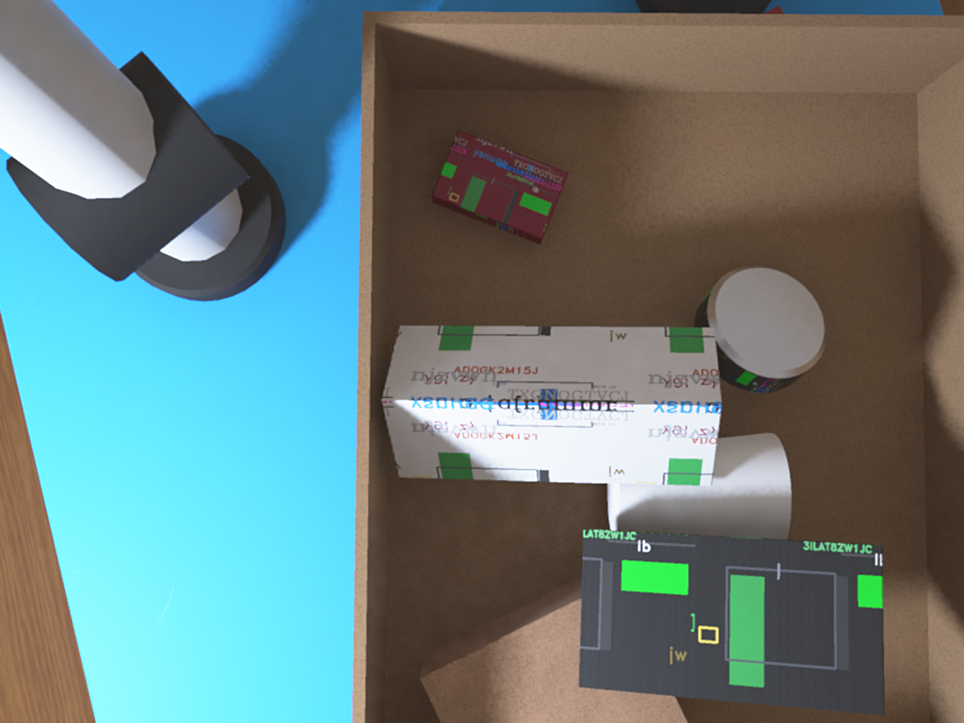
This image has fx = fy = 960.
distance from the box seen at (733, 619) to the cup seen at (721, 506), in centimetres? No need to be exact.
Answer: 8 cm
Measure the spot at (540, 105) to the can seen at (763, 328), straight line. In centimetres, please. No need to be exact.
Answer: 23 cm
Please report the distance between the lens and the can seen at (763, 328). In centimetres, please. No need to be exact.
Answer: 64 cm
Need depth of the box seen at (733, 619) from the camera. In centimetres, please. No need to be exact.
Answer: 56 cm
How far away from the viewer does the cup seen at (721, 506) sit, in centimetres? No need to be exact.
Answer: 61 cm
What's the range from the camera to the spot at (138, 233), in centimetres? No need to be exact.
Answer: 53 cm
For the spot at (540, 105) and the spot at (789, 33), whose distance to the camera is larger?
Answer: the spot at (540, 105)
